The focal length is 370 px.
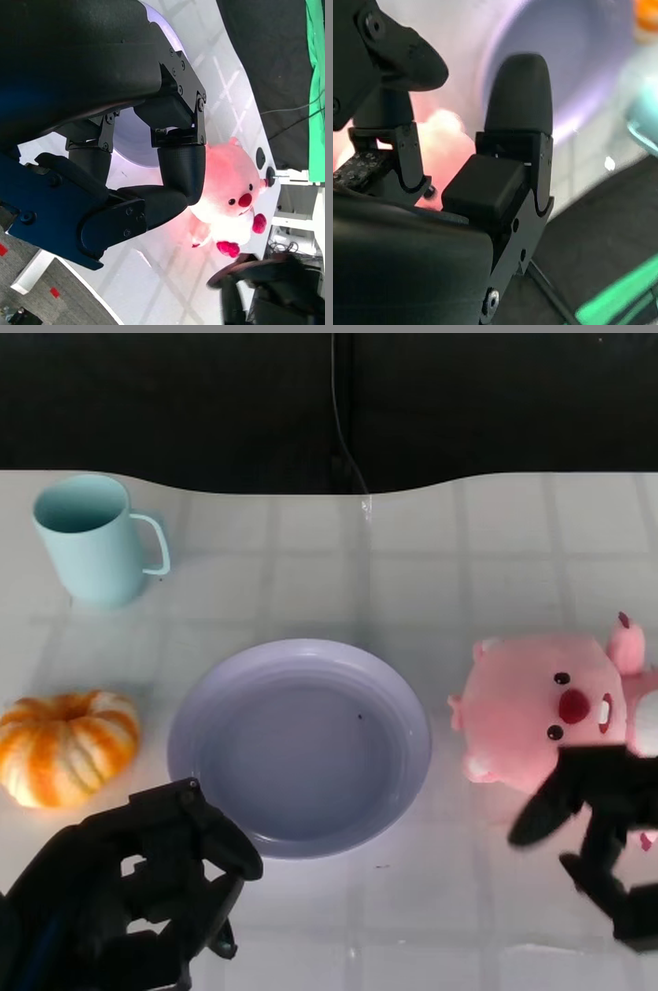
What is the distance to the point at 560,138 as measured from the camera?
1.405ft

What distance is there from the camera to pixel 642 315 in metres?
1.27

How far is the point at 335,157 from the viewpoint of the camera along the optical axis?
28.3cm

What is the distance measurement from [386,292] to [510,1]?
0.28 m

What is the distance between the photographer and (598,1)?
34.4cm

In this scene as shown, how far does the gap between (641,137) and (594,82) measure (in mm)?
133

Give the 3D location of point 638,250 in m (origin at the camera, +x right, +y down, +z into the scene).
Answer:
(0.354, 0.218, 0.902)

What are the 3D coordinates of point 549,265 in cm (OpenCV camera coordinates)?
(12.7, 24.0, 86.5)

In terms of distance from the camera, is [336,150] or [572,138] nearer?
[336,150]

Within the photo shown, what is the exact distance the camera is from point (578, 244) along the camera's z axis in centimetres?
89.8

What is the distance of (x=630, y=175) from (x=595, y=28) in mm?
729

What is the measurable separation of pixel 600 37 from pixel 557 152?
0.16 metres

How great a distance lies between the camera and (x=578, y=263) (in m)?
0.87

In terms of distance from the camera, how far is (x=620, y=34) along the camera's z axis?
38.3 cm

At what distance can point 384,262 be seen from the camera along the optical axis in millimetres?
63

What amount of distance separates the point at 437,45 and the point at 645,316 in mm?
1307

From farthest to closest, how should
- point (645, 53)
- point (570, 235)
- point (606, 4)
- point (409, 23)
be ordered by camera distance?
point (570, 235) → point (645, 53) → point (606, 4) → point (409, 23)

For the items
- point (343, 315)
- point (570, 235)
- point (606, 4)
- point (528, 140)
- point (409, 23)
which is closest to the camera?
point (343, 315)

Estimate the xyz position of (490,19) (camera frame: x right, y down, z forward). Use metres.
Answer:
(-0.004, -0.116, 0.296)

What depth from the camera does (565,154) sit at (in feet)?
1.66

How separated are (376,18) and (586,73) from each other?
0.36 m

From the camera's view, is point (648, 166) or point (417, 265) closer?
point (417, 265)

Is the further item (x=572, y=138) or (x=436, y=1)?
(x=572, y=138)
